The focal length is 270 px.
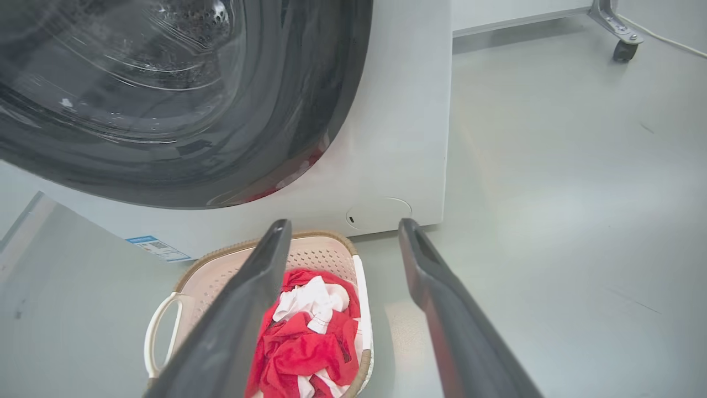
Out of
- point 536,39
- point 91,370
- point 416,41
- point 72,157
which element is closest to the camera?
point 416,41

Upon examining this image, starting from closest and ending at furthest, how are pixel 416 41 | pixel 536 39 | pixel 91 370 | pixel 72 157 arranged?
pixel 416 41 → pixel 72 157 → pixel 91 370 → pixel 536 39

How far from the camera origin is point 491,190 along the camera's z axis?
57.0cm

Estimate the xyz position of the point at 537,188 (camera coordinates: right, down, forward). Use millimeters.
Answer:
(370, -64, 544)

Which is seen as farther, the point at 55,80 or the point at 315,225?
the point at 315,225

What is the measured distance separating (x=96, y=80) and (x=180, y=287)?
0.286 metres

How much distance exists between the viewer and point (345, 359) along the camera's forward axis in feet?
1.160

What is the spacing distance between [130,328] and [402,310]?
0.591 meters

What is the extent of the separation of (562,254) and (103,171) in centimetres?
70.3

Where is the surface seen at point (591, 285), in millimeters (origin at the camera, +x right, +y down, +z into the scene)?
(374, 104, 418)

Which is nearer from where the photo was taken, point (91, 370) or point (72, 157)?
point (72, 157)

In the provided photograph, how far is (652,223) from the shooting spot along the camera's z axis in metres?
0.443

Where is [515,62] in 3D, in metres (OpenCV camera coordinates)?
(0.490, -0.480, 0.813)

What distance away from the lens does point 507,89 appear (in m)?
0.745

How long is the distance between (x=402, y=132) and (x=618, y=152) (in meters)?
0.521

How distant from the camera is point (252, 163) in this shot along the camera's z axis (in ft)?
1.107

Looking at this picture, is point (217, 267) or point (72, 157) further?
point (217, 267)

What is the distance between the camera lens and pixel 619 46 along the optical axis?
67.9cm

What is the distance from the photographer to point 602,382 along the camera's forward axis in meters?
0.347

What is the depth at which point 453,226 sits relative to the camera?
1.786ft

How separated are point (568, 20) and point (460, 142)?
67.1cm

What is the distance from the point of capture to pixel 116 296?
64.4cm

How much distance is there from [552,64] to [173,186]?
3.241ft
